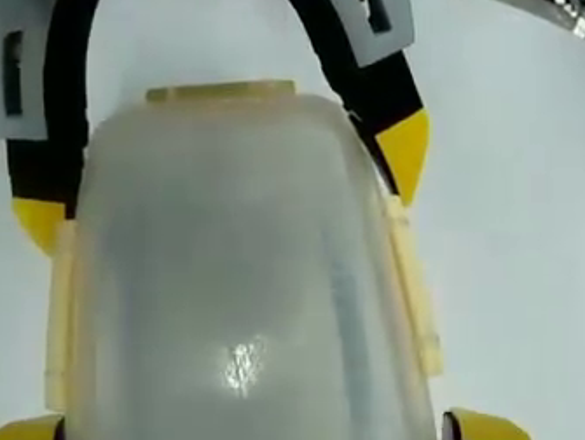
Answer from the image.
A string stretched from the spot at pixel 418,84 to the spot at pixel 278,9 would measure 15.0 centimetres.
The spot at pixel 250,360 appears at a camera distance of 14.5 centimetres.
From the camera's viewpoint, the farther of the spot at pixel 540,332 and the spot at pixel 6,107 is the spot at pixel 540,332.
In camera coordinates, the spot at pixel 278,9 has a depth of 31.5 centimetres.
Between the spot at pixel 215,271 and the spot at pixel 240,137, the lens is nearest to the spot at pixel 215,271.
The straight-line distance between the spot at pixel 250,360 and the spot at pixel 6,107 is 13.2 centimetres.
